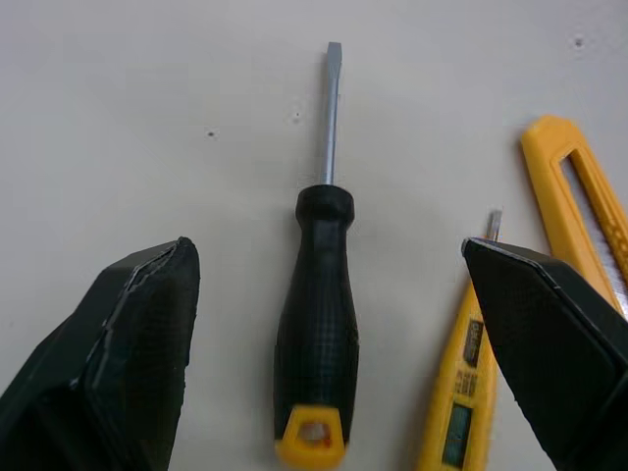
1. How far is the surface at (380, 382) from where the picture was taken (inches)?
Approximately 4.7 inches
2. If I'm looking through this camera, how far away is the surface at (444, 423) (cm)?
Approximately 10.9 centimetres
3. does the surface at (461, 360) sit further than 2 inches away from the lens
Yep
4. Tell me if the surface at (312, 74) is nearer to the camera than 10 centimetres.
Nope
